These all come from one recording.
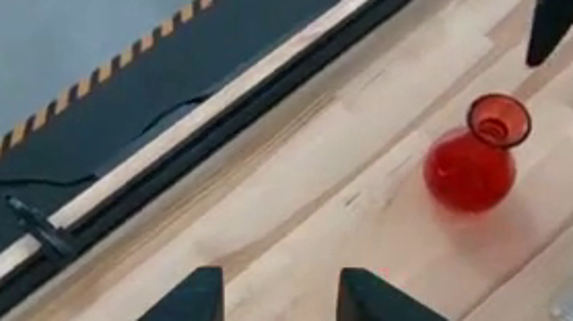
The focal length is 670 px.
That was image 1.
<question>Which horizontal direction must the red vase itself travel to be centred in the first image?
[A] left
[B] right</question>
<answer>[A] left</answer>
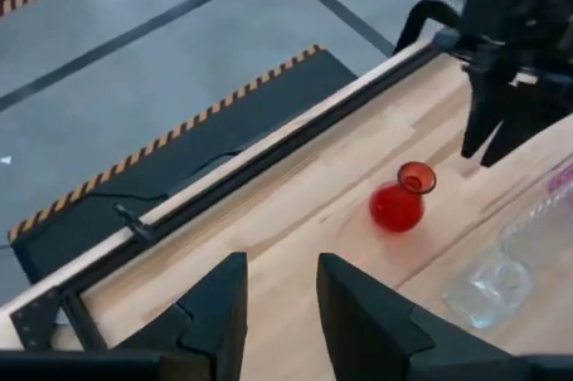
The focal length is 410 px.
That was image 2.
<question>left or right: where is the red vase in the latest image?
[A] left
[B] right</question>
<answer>[B] right</answer>
